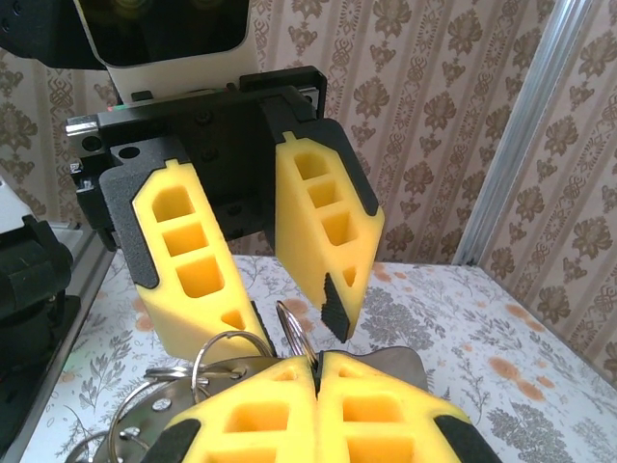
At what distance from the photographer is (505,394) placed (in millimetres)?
474

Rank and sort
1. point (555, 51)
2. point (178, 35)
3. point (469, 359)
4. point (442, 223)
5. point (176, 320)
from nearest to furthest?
1. point (176, 320)
2. point (178, 35)
3. point (469, 359)
4. point (555, 51)
5. point (442, 223)

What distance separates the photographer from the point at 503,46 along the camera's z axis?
680 mm

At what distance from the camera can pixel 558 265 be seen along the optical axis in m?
0.669

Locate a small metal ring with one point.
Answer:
(298, 330)

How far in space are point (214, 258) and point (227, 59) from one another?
0.084 m

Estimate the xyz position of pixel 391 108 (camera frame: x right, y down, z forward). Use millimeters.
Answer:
(147, -224, 688)

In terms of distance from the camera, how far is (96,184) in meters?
0.131

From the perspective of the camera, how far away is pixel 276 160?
13.1cm

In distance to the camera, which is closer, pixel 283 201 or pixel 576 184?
pixel 283 201

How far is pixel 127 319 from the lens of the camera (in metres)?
0.471

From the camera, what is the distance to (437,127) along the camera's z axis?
724 millimetres

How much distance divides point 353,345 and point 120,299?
12.51 inches

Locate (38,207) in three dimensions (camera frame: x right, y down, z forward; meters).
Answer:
(-0.462, -0.039, 0.629)

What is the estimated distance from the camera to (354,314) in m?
0.109

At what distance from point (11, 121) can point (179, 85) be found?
0.592 m

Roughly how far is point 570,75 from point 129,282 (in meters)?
0.821

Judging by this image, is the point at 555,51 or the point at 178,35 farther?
the point at 555,51
